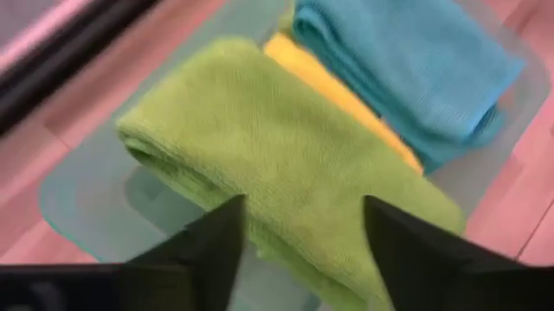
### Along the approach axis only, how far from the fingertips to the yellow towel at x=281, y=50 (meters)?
0.099 m

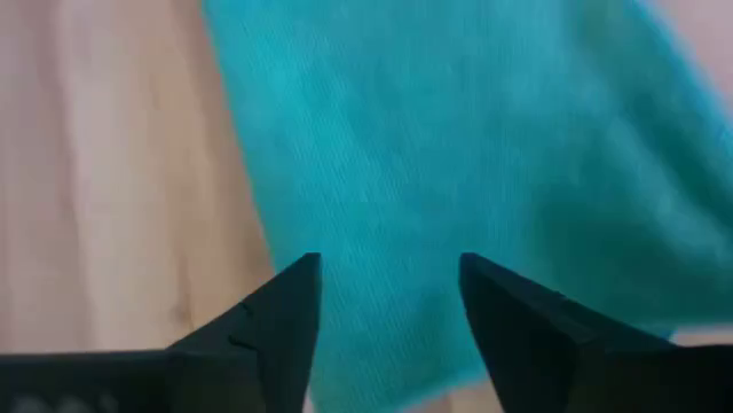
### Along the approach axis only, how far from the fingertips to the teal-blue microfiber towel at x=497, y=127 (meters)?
0.034 m

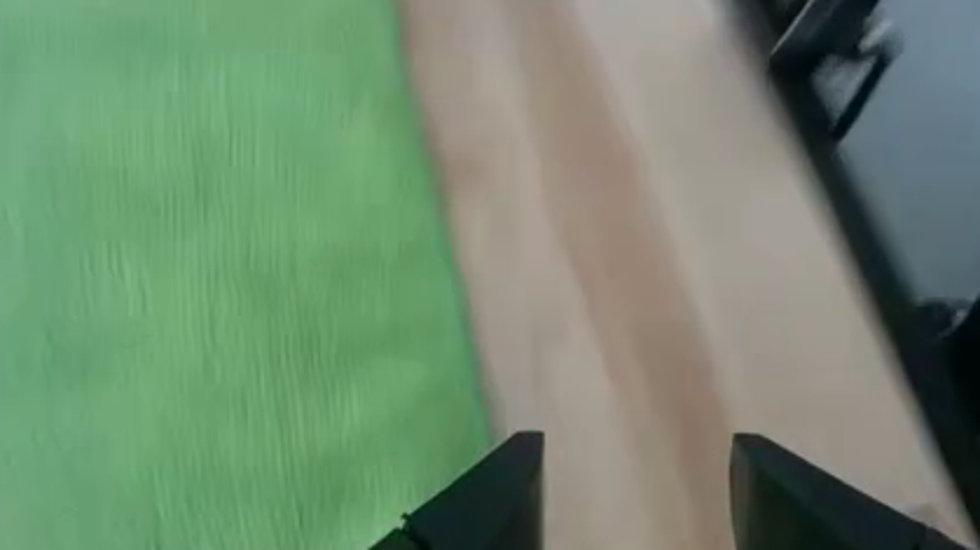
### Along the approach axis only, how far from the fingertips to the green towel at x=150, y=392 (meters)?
0.073 m

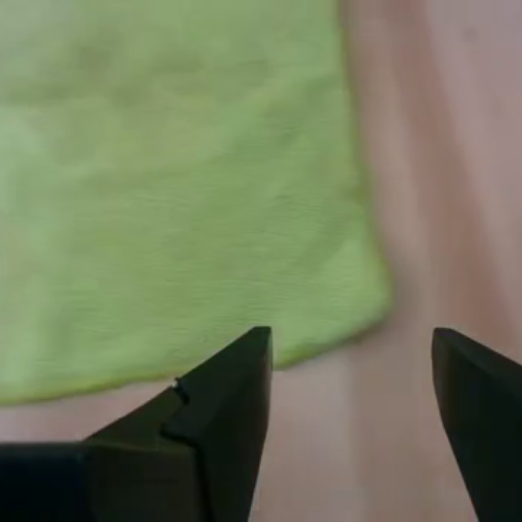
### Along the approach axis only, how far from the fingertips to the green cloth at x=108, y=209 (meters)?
0.107 m

